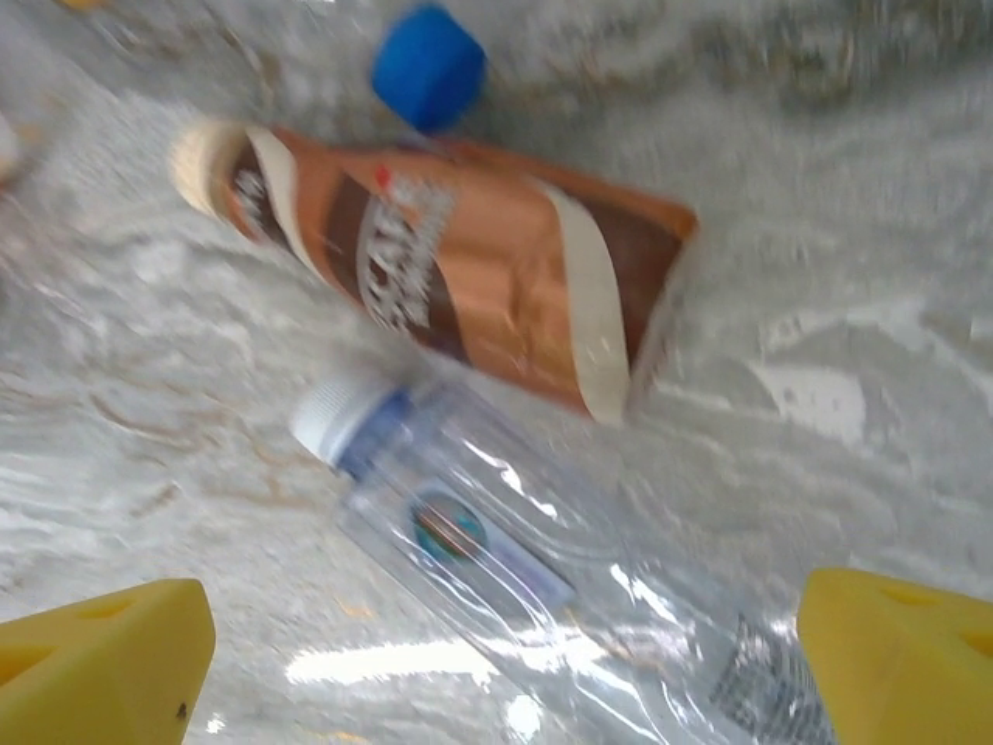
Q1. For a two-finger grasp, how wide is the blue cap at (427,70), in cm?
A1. Approximately 3.0 cm.

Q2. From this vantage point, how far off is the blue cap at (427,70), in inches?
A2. Approximately 6.4 in.

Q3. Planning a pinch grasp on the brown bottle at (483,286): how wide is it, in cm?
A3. Approximately 5.1 cm.

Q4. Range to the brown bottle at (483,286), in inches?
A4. Approximately 5.5 in.

